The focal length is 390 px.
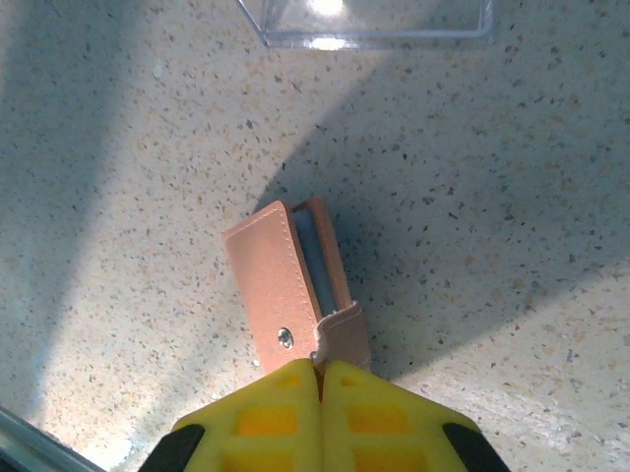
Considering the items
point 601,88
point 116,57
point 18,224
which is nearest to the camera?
point 601,88

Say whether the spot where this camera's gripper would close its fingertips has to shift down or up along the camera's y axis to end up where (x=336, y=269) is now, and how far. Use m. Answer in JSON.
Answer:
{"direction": "up", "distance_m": 0.024}

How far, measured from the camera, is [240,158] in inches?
7.92

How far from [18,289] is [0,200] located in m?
0.073

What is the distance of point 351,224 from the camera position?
17.9cm

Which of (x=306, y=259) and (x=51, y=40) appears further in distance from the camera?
(x=51, y=40)

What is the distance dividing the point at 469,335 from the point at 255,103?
5.83 inches

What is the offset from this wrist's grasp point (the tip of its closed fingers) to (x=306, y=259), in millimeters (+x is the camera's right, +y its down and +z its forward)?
(-5, -27, 52)

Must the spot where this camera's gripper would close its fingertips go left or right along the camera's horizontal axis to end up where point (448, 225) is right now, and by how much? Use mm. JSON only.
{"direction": "right", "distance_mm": 53}

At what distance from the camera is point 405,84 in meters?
0.161

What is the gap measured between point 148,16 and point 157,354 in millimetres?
204

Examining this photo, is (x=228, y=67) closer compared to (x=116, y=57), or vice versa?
(x=228, y=67)

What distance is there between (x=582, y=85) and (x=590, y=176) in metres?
0.032

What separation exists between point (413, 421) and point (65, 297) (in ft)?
0.975

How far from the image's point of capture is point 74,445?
298mm

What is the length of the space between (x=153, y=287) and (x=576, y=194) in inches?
8.90

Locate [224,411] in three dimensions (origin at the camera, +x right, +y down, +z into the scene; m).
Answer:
(-0.016, 0.030, 0.067)

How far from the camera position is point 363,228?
0.176 metres

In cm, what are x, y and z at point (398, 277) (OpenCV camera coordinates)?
(3.6, 1.7, 17.2)

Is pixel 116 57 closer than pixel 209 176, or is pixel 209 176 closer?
pixel 209 176

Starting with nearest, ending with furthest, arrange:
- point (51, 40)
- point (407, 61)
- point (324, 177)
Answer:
point (407, 61) → point (324, 177) → point (51, 40)

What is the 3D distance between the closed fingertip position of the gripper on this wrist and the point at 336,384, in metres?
0.017

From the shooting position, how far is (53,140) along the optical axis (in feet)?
0.880

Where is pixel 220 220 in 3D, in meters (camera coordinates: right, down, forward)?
(-0.053, -0.011, 0.212)

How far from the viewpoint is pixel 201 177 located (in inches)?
8.42

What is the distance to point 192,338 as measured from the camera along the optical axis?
230 mm

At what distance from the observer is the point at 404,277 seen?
0.171m
